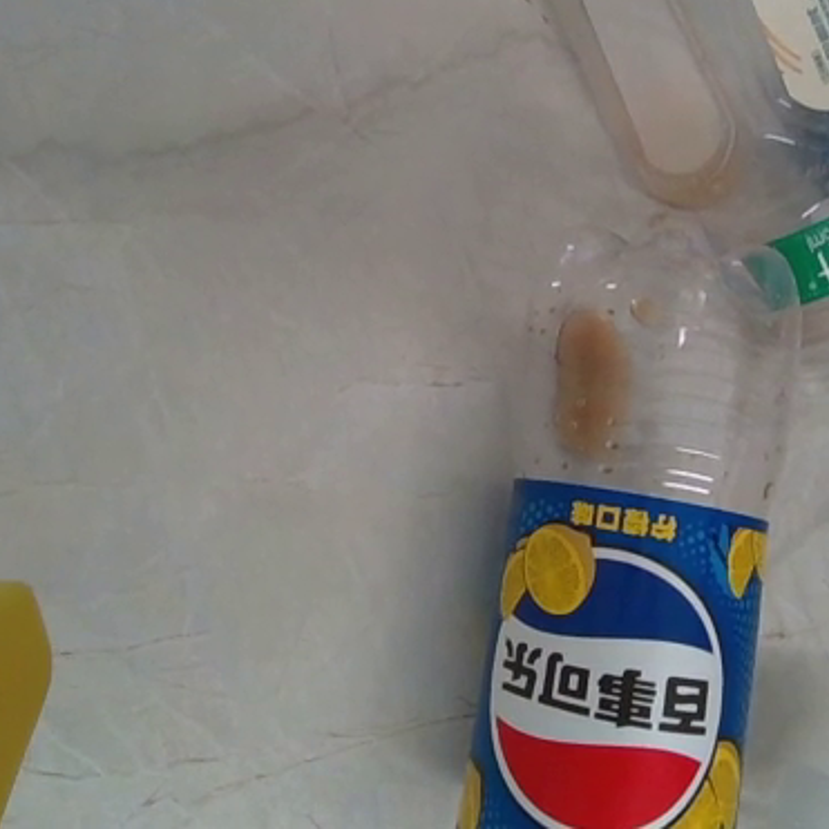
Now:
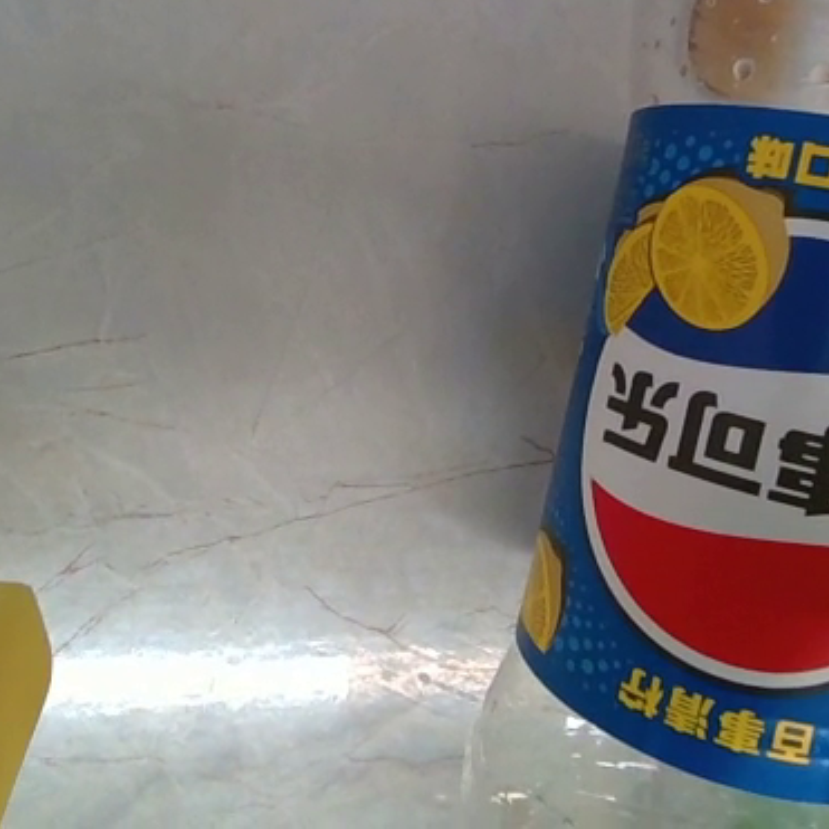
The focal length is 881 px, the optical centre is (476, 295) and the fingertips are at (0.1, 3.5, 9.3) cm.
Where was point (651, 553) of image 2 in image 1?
[530, 759]
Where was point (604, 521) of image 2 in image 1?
[503, 741]
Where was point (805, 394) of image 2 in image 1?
[610, 651]
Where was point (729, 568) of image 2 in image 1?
[576, 765]
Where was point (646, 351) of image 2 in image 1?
[523, 629]
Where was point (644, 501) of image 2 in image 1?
[525, 725]
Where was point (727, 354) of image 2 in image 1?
[567, 629]
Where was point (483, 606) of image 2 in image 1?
[431, 827]
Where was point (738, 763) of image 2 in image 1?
out of view
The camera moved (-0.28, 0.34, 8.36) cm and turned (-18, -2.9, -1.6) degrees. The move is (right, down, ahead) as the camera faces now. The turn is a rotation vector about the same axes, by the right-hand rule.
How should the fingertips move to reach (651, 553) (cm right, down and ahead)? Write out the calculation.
In image 1: (530, 759)
Lens distortion: small
With the camera's turn undone = (530, 759) rotated by (18, 2.9, 1.6) degrees = (559, 450)
Disparity in y = 450 - 553 = -103 px
Pixels from centre = 450 - 295 = 155 px
Depth = (focal length · move down - pixels from centre · move ahead) / disparity = (881 · 0.34 - 155 · 8.36) / (-103) = (299.54 - 1295.8) / (-103) = -996.26 / (-103) = 9.7 cm
Right of the camera = (x - centre x) · depth / focal length = (651 - 476) · 9.7 / 881 = 1.9 cm
Down from the camera = (y - centre y) · depth / focal length = (553 - 295) · 9.7 / 881 = 2.8 cm
From the fingertips = (right, down, depth) - fingertips = (1.9, 2.8, 9.7) - (0.1, 3.5, 9.3) = (1.8, -0.7, 0.4) cm
Between the fingers? maybe
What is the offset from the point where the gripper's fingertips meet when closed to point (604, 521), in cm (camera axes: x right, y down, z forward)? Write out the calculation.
In image 1: (503, 741)
Lens distortion: small
With the camera's turn undone = (503, 741) rotated by (18, 2.9, 1.6) degrees = (536, 434)
Disparity in y = 434 - 521 = -87 px
Pixels from centre = 434 - 295 = 139 px
Depth = (focal length · move down - pixels from centre · move ahead) / disparity = (881 · 0.34 - 139 · 8.36) / (-87) = (299.54 - 1162.04) / (-87) = -862.5 / (-87) = 9.9 cm
Right of the camera = (x - centre x) · depth / focal length = (604 - 476) · 9.9 / 881 = 1.4 cm
Down from the camera = (y - centre y) · depth / focal length = (521 - 295) · 9.9 / 881 = 2.5 cm
From the fingertips = (right, down, depth) - fingertips = (1.4, 2.5, 9.9) - (0.1, 3.5, 9.3) = (1.3, -1.0, 0.6) cm
Between the fingers? maybe
